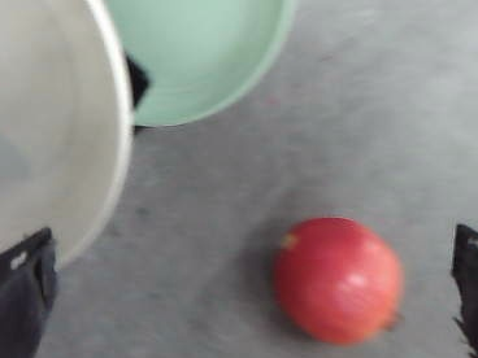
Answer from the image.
Would the red pomegranate turn out narrow enough for fingers spreading to 0.06 m? (Y/N)
N.
To be centred horizontally in the shot, must the red pomegranate move to the right or to the left?
Left.
